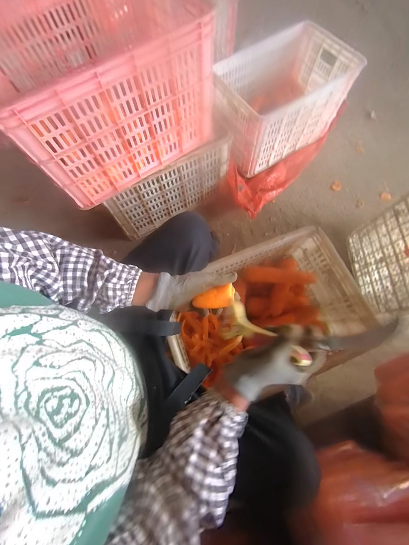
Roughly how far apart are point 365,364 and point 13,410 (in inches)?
36.23

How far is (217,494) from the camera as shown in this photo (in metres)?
0.238

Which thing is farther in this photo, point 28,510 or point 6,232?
point 6,232

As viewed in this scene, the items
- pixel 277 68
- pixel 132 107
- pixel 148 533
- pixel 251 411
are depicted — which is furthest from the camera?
pixel 277 68

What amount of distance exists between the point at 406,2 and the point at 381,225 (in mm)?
1436

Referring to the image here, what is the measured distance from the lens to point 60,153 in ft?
1.445

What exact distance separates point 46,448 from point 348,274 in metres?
0.624

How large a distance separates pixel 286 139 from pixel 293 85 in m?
0.328

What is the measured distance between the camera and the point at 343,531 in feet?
0.972

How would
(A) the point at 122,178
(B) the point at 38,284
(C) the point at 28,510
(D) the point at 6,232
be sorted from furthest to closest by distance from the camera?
1. (A) the point at 122,178
2. (B) the point at 38,284
3. (D) the point at 6,232
4. (C) the point at 28,510

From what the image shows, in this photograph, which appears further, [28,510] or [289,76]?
[289,76]

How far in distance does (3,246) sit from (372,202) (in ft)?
3.769

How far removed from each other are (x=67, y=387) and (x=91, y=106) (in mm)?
495

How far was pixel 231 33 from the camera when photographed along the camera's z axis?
1.039m

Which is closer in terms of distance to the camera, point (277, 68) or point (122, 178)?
point (122, 178)

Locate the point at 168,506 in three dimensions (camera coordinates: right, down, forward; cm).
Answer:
(-3.9, 25.9, 22.6)

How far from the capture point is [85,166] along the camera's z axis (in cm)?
49.5

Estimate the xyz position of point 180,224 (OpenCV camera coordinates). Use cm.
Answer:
(-4.8, -9.6, 40.9)

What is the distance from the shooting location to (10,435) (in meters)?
0.142

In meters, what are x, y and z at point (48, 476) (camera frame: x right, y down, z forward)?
(-0.114, 0.149, 0.150)

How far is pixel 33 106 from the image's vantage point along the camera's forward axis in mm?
355

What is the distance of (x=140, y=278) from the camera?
1.074 ft

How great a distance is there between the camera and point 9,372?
0.160 meters
